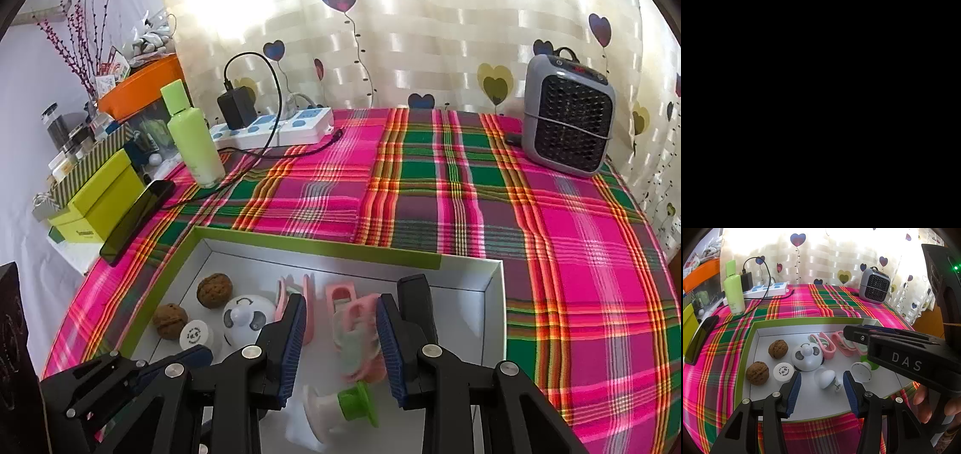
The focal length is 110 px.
**Question:** Compared with the surface at (769,266), is the shallow box at pixel (747,343) farther from the camera?
**Answer:** No.

**Question:** does the camera sit more than 13 cm from the grey heater at pixel (874,285)
**Answer:** Yes.

**Question:** Work out which of the power strip at pixel (779,291) and the panda toy at pixel (806,357) is closer to the camera. Tell me briefly.
**Answer:** The panda toy, it seems.

**Question:** Say the depth of the white round cap at pixel (783,371). Tell me briefly.
**Answer:** It's about 11.9 cm away.

**Question:** What is the depth value of the surface at (781,409)? Tell me briefly.
**Answer:** That's 6.2 cm.

